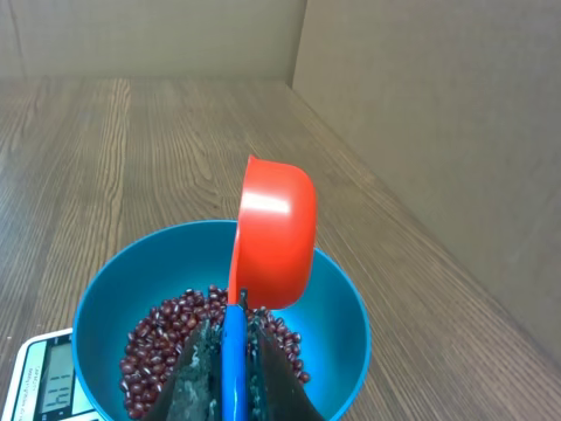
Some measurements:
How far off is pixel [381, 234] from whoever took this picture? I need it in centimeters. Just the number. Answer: 48.1
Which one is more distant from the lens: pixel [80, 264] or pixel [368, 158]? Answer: pixel [368, 158]
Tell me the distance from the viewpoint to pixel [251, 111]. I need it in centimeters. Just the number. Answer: 77.3
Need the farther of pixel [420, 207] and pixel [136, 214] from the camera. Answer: pixel [420, 207]
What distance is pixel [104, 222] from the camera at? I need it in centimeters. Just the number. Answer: 42.2
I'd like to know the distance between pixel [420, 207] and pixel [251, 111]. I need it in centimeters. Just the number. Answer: 40.5
